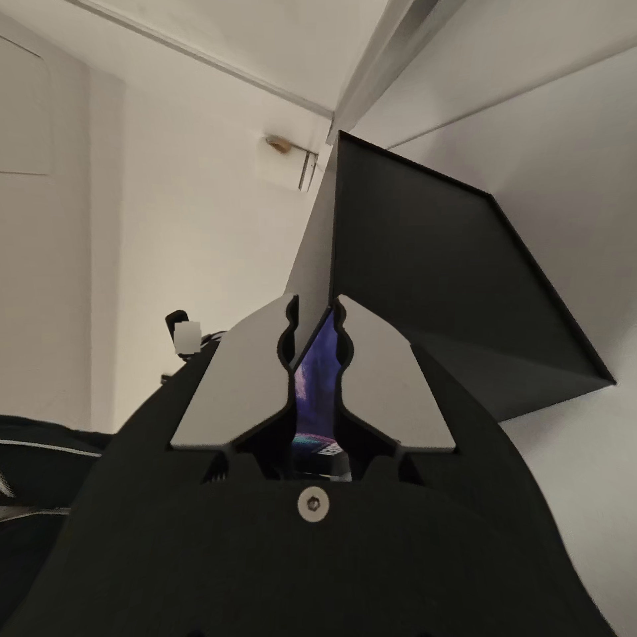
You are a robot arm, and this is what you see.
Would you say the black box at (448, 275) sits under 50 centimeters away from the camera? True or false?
True
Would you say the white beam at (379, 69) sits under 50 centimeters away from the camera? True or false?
True
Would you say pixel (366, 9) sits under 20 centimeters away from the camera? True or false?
False
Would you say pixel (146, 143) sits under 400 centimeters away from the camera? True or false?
True
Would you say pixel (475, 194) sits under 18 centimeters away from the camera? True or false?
False
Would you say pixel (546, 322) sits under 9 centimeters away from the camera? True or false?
False
